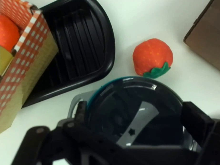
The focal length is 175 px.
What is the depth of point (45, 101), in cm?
29.6
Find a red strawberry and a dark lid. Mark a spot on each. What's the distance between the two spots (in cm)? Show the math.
Red strawberry: at (152, 55), depth ≈ 23.0 cm
Dark lid: at (126, 106), depth ≈ 17.9 cm
Gap in the image plane ≈ 7.4 cm
Depth gap = 23.0 - 17.9 = 5.1 cm
Distance = √(gap in the image plane² + depth gap²) = √(7.4² + 5.1²) = 9.0 cm
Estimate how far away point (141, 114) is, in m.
0.17
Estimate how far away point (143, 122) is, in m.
0.17
